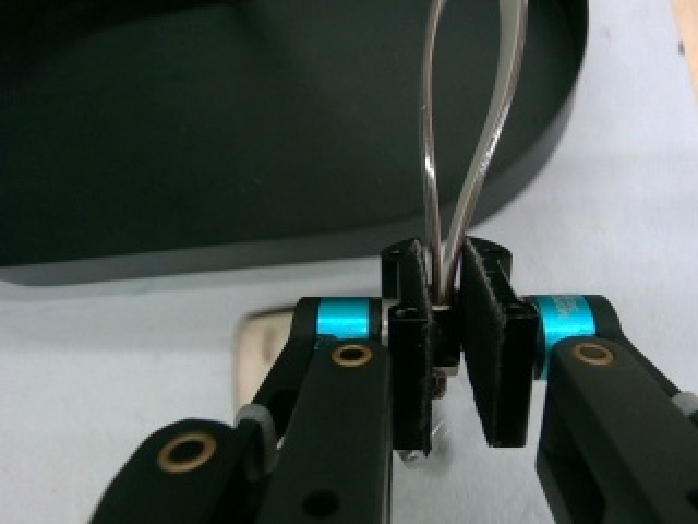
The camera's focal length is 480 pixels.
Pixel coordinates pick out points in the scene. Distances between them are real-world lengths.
Q1. Please estimate how far the point at (422, 466) lies from the point at (371, 389). Tell me briefly.
A1. About 100 mm, straight-line.

Q2. Depth of the point at (38, 361) from the viewer? Tell me briefly.
A2. The point at (38, 361) sits about 202 mm away.

Q3. closer to camera: the point at (297, 263) or the point at (487, 295)? Tell me briefly.
A3. The point at (487, 295), it seems.

Q4. Which is closer to the camera if you compare the point at (533, 490) and the point at (371, 389)? Tell me briefly.
A4. That would be the point at (371, 389).

